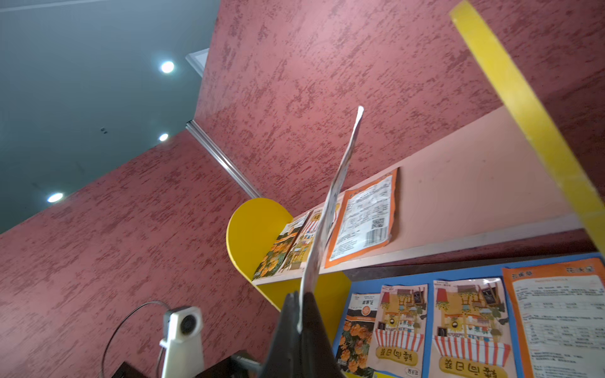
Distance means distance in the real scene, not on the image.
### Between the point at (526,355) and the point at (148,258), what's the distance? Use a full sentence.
The distance separating the point at (526,355) and the point at (148,258) is roughly 93 cm.

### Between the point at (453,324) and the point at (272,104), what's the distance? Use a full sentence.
The distance separating the point at (453,324) and the point at (272,104) is roughly 64 cm.

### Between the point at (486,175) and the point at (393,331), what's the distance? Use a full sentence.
The distance separating the point at (486,175) and the point at (393,331) is roughly 38 cm.

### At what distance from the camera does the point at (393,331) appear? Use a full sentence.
The distance between the lens and the point at (393,331) is 44 cm.

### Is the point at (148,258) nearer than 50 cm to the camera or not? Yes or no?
No.

